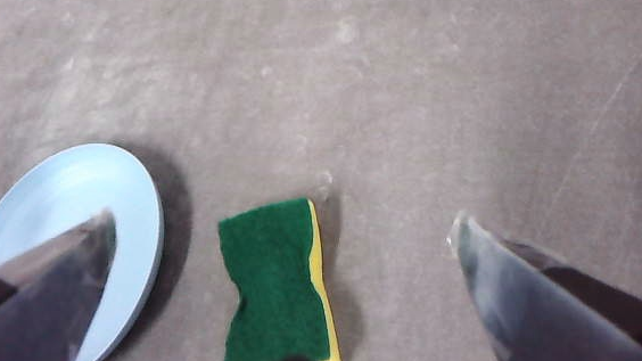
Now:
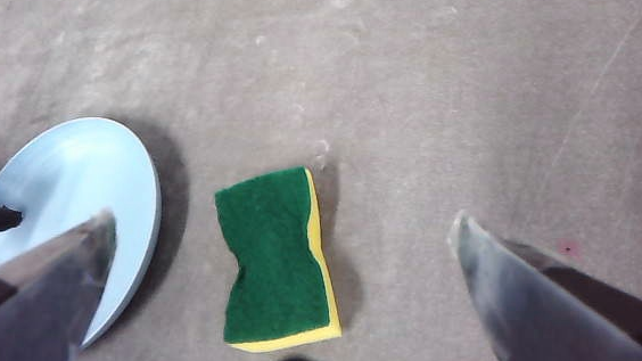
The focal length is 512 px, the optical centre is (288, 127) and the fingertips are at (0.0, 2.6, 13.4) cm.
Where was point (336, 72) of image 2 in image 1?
[340, 104]
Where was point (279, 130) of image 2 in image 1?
[283, 160]
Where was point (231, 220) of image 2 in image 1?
[233, 249]
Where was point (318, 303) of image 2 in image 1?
[318, 336]
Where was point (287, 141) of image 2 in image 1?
[290, 172]
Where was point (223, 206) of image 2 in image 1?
[226, 235]
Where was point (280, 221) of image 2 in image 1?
[282, 252]
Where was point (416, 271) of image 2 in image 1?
[416, 306]
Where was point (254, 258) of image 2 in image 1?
[255, 289]
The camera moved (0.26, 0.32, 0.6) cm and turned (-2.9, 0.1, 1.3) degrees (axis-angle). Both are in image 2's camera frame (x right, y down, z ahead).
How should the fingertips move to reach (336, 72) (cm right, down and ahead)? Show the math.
Same point in image 1: (340, 104)
Lens distortion: small
Without the rotation = (340, 104) rotated by (2.9, -0.1, -1.3) degrees = (338, 77)
Shift in y = 77 - 72 = 5 px, too small to triangulate
Depth by eye ≈ 38.6 cm
Right of the camera = (x - centre x) * depth / focal length = (336 - 288) * 38.6 / 512 = 3.6 cm
Down from the camera = (y - centre y) * depth / focal length = (72 - 127) * 38.6 / 512 = -4.1 cm
From the fingertips = (right, down, depth) - fingertips = (3.6, -4.1, 38.6) - (0.0, 2.6, 13.4) = (3.6, -6.7, 25.2) cm
Between the fingers? no
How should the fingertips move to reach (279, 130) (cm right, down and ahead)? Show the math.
Same point in image 1: (283, 160)
Lens distortion: small
Without the rotation = (283, 160) rotated by (2.9, -0.1, -1.3) degrees = (283, 134)
Shift in x = 283 - 279 = 4 px, too small to triangulate
Depth by eye ≈ 38.6 cm
Right of the camera = (x - centre x) * depth / focal length = (279 - 288) * 38.6 / 512 = -0.7 cm
Down from the camera = (y - centre y) * depth / focal length = (130 - 127) * 38.6 / 512 = 0.2 cm
From the fingertips = (right, down, depth) - fingertips = (-0.7, 0.2, 38.6) - (0.0, 2.6, 13.4) = (-0.7, -2.4, 25.2) cm
Between the fingers? no
